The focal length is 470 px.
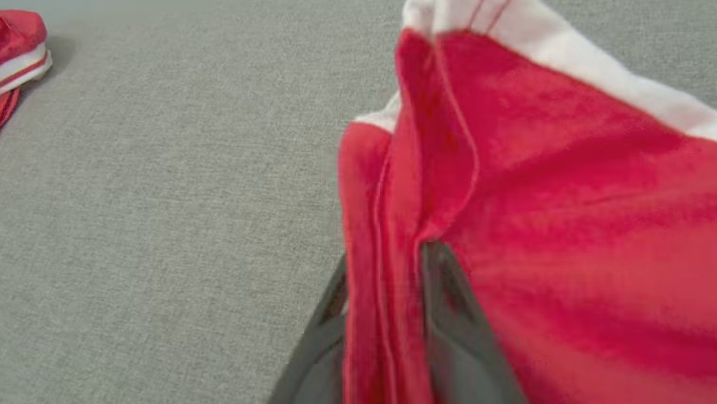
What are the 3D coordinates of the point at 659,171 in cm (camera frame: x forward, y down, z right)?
(14.1, -0.9, 9.3)

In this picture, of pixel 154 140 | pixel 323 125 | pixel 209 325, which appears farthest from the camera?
pixel 154 140

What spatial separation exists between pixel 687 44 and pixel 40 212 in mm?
348

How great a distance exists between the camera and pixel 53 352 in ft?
0.74

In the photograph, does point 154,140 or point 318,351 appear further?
point 154,140

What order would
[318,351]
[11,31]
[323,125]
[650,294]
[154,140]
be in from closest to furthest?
[318,351] < [650,294] < [323,125] < [154,140] < [11,31]

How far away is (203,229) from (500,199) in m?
0.15

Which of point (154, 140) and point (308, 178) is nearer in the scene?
point (308, 178)

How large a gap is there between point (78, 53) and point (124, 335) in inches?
10.08

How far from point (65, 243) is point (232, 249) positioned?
10.9cm

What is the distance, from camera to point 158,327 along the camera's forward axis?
211mm

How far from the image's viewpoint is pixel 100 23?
0.39 meters

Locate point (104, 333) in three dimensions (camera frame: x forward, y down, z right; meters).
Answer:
(0.220, 0.061, -0.118)

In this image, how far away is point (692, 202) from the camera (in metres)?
0.13

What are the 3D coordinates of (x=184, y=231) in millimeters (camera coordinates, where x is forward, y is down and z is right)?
(234, 14, -85)

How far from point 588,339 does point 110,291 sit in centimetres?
21.1

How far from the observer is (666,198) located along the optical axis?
13.1 cm

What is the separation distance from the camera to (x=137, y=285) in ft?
0.75

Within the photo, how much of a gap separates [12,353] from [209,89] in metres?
0.17

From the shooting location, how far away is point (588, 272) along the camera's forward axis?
0.13 m

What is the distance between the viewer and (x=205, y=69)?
0.988ft

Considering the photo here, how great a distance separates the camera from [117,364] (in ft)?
0.69

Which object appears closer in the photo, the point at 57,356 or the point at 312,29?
the point at 57,356
